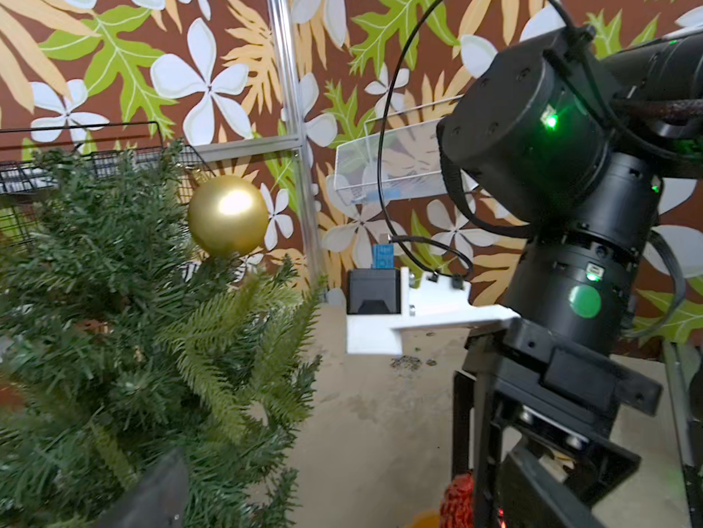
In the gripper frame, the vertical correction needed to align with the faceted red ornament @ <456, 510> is 11 centimeters down.
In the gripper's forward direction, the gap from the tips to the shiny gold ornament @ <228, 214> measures 18 centimeters.
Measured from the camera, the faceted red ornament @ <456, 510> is 20 centimeters away.
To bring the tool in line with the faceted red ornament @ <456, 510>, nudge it right.
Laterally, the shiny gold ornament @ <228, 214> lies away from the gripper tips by 8 centimeters to the left.
